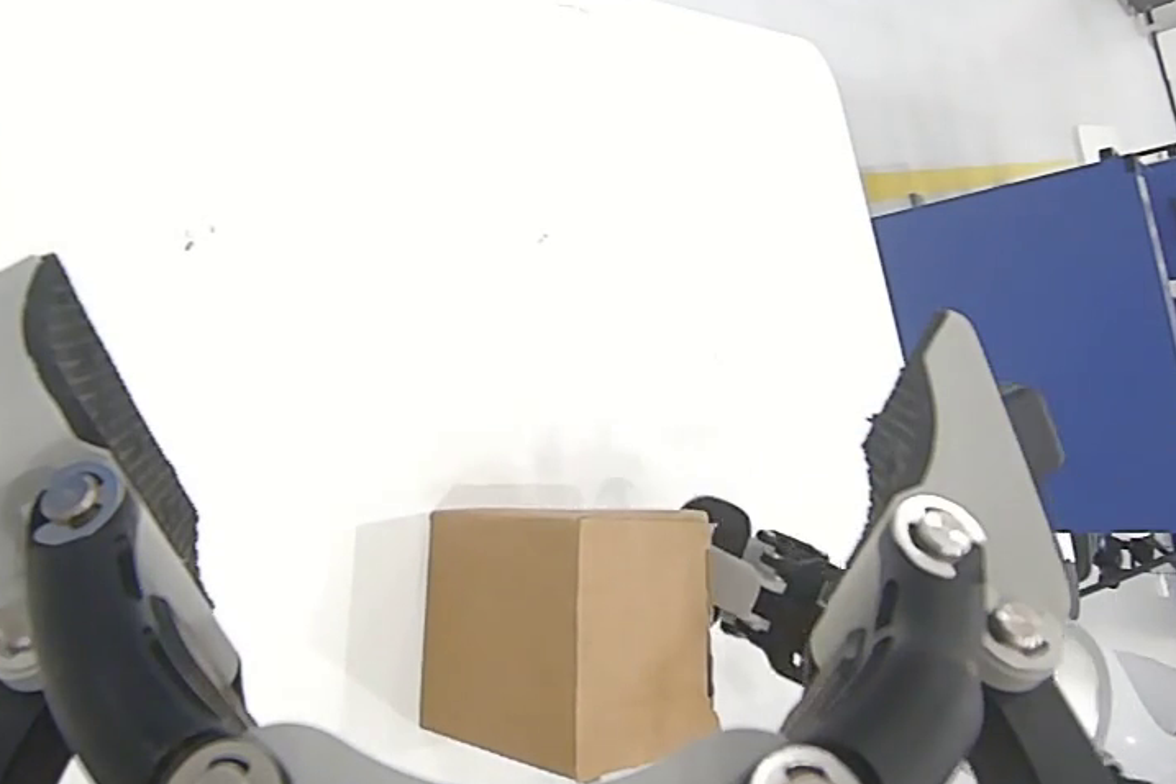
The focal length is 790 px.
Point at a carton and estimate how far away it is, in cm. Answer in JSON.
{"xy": [568, 640], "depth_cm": 25.9}
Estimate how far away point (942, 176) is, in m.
3.119
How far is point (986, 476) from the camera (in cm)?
9.4
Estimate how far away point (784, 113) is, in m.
0.613
